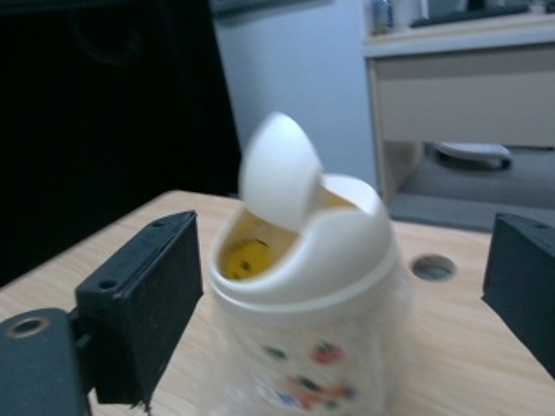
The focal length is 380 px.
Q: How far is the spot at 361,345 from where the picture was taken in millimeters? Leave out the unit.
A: 235
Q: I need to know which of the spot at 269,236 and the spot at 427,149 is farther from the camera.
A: spot at 427,149
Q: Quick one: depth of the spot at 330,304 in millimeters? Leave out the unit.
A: 214
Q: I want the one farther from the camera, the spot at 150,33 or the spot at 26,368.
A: spot at 150,33
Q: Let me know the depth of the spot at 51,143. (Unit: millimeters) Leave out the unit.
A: 1548
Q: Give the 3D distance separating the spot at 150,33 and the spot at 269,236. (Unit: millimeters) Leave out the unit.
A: 1721
